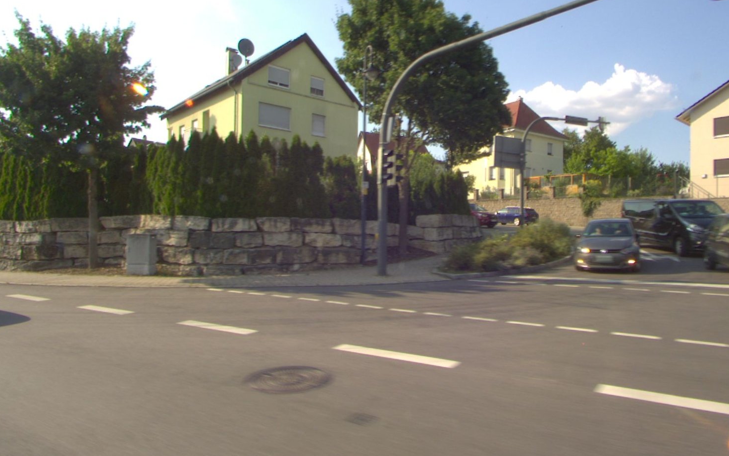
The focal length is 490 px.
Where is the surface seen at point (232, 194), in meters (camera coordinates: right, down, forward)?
(-4.02, -0.98, 15.07)

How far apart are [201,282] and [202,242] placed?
2622 mm

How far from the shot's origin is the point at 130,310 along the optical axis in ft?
29.0

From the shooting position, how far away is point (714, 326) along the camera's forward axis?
6.70 m

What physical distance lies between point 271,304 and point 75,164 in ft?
34.2

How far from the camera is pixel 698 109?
33.8m

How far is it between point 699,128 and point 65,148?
3825 cm

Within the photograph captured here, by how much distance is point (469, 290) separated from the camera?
1072 centimetres

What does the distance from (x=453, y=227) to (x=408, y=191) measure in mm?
2449

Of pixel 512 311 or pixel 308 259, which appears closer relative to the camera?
pixel 512 311

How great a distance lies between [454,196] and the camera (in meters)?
21.9

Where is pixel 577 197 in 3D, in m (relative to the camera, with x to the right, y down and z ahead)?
(17.03, -2.33, 38.07)

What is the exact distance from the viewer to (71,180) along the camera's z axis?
18.0m

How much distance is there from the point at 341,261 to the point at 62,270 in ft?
29.4

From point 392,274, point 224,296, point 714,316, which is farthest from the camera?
point 392,274

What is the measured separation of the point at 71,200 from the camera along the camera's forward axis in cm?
1790

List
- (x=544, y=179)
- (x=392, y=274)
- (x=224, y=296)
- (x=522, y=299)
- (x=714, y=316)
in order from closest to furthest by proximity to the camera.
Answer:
(x=714, y=316) < (x=522, y=299) < (x=224, y=296) < (x=392, y=274) < (x=544, y=179)

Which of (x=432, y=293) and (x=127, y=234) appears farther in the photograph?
(x=127, y=234)

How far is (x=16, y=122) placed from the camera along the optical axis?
565 inches

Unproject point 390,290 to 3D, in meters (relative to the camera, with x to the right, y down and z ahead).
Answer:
(0.60, 1.33, 10.75)

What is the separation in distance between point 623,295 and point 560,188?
33861mm

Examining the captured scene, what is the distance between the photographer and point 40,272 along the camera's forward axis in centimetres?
1610

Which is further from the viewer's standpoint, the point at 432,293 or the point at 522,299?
the point at 432,293
